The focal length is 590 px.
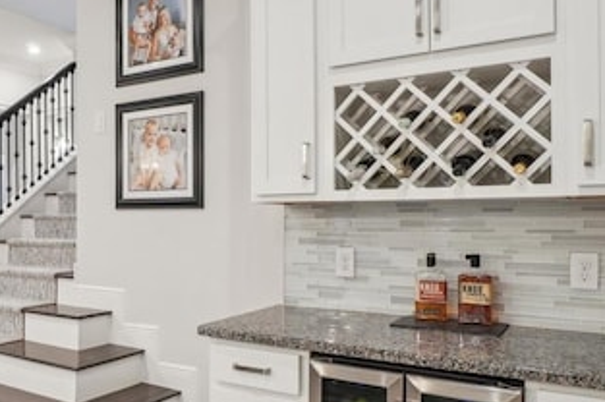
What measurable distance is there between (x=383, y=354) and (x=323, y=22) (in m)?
1.26

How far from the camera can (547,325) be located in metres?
2.25

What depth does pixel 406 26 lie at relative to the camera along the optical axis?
2.20m

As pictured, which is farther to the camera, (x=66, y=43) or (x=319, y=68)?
(x=66, y=43)

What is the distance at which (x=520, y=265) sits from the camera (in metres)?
2.30

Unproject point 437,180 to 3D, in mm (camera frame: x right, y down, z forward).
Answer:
(488, -72, 2387)

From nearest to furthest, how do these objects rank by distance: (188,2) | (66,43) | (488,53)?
(488,53) → (188,2) → (66,43)

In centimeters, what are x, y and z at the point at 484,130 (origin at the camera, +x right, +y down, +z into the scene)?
(60, -24, 222)

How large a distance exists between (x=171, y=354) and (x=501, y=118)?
6.67 feet

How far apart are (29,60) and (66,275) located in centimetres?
339

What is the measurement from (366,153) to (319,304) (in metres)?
0.69

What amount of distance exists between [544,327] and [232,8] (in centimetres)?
203

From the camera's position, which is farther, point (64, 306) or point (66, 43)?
point (66, 43)

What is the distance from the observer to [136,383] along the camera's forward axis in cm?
317

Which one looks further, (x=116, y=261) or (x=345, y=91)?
(x=116, y=261)

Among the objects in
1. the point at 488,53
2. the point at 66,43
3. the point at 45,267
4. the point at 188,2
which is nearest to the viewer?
the point at 488,53

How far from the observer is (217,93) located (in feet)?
10.2

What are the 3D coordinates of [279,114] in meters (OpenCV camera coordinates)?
(-0.11, -0.34, 2.41)

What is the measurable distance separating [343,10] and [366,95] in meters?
0.33

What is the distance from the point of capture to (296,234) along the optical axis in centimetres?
268

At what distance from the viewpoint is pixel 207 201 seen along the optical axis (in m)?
3.11

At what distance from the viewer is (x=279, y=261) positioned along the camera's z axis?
270cm

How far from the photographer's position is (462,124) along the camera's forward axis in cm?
216
